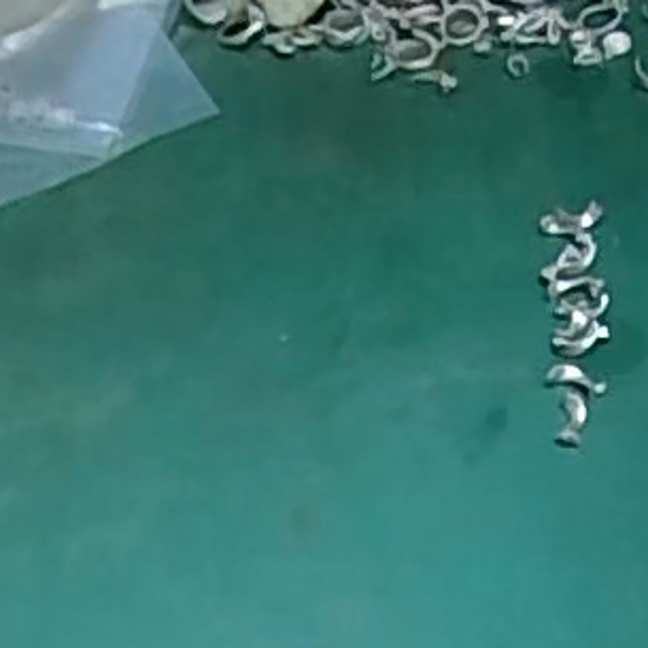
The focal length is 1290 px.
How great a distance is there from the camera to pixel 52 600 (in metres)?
0.41

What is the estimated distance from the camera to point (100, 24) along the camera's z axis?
0.62 metres

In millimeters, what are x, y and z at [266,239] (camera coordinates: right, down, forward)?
(-23, -34, 521)

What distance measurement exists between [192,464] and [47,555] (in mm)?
55

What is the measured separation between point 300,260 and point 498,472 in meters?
0.13

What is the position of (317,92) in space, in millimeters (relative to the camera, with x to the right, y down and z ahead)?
(-3, -107, 597)

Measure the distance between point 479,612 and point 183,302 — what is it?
18.1 cm

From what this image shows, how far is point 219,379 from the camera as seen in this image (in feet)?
1.55

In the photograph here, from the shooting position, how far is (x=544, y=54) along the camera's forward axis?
0.59 metres

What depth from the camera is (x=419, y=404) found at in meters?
0.45

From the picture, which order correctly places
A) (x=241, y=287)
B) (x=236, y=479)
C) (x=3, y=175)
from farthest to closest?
(x=3, y=175), (x=241, y=287), (x=236, y=479)

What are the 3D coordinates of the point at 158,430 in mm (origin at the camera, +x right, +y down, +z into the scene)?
(-58, 37, 455)

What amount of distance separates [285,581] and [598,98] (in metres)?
0.28

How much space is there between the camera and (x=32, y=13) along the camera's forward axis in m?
0.61

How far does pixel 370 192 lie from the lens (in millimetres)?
538

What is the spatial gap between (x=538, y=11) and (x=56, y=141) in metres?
0.23

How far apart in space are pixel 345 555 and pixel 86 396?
0.397ft

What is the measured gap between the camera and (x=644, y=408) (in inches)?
17.09

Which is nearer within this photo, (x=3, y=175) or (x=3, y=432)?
(x=3, y=432)

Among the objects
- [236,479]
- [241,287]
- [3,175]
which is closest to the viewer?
[236,479]

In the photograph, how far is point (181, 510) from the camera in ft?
1.41

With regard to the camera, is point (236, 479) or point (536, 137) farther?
point (536, 137)
